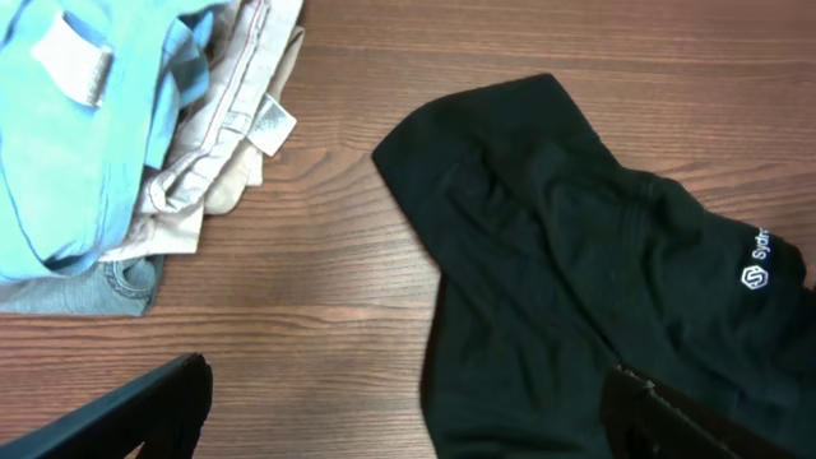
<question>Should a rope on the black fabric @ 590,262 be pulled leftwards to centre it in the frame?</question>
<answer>yes</answer>
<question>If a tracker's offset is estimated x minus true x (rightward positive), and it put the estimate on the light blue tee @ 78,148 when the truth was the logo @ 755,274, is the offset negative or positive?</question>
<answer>negative</answer>
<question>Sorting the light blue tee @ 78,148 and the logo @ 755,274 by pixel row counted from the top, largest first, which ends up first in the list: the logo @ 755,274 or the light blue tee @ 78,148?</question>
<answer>the logo</answer>
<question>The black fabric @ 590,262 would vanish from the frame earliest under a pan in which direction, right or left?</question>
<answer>left</answer>
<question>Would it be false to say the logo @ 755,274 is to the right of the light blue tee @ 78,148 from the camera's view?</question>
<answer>no</answer>
